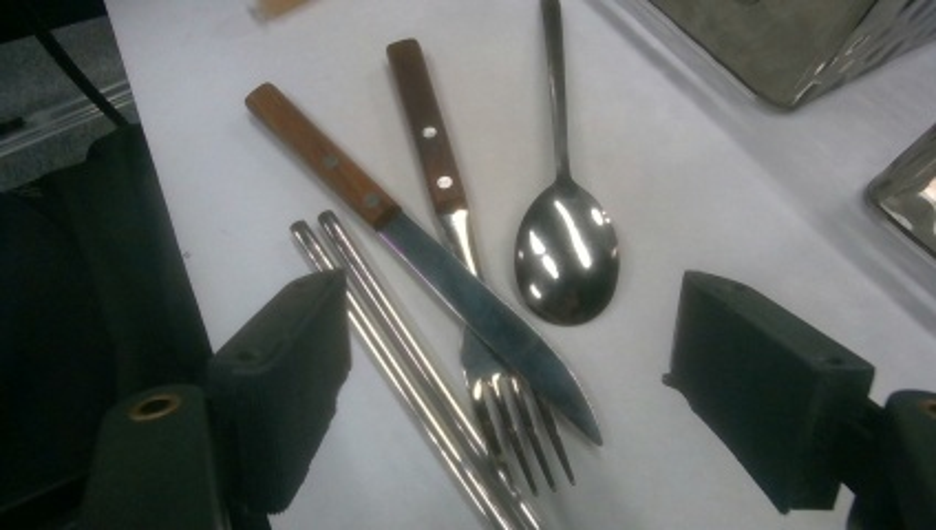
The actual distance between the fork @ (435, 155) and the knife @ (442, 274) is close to 5.2 centimeters.
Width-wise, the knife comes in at 1.3 centimeters.
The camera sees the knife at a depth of 17.6 centimeters.
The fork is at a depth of 19.4 centimeters.
